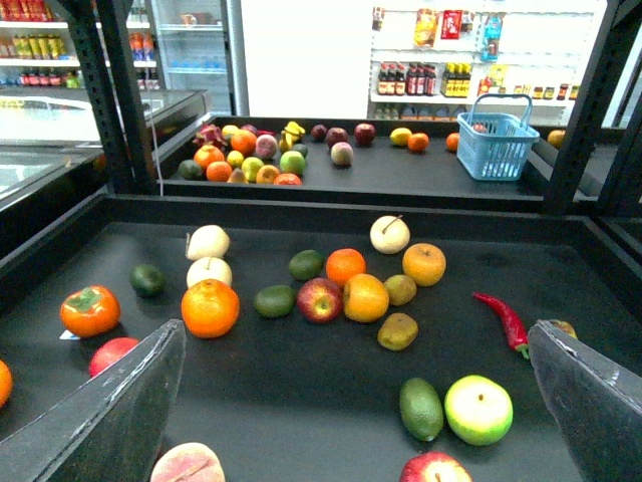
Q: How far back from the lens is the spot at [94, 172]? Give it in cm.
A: about 110.9 cm
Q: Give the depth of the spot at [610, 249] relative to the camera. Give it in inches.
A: about 32.7 in
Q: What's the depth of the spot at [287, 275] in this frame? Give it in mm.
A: about 846 mm
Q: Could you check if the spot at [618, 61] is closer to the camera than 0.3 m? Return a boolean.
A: false
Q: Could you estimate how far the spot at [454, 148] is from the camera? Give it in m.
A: about 1.618 m
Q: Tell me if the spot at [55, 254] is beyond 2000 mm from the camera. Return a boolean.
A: false
